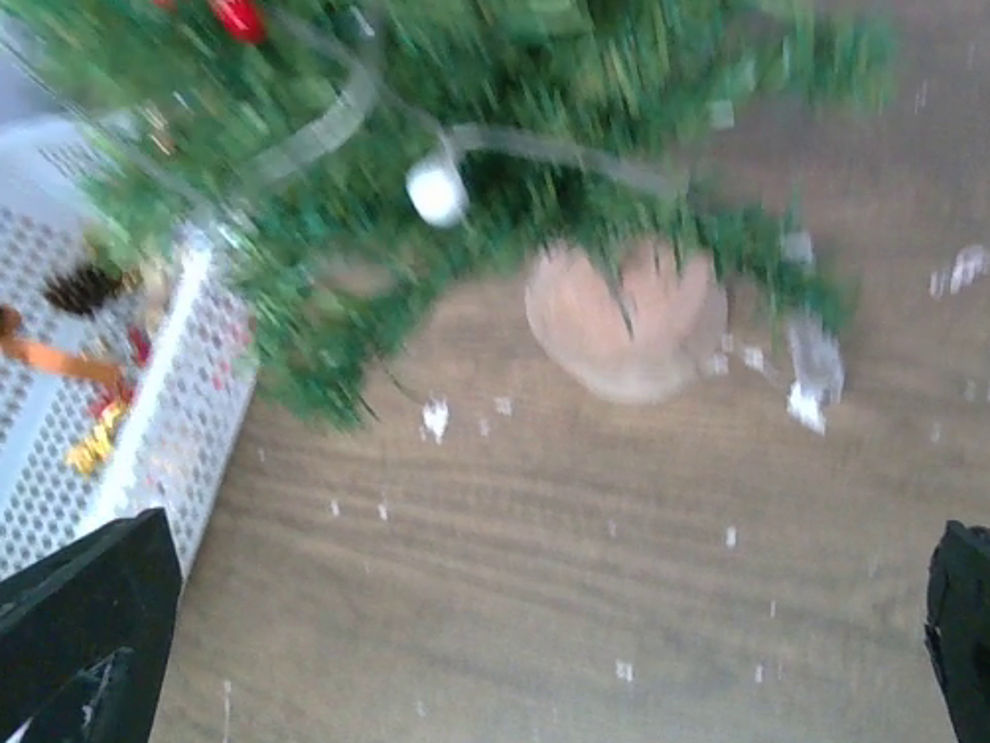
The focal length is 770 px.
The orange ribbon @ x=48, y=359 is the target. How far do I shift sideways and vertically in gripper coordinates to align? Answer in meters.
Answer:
left 0.293 / down 0.139
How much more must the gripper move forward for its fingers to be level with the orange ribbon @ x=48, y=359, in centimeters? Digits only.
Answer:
29.1
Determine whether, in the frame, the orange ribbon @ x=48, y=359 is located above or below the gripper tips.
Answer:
above
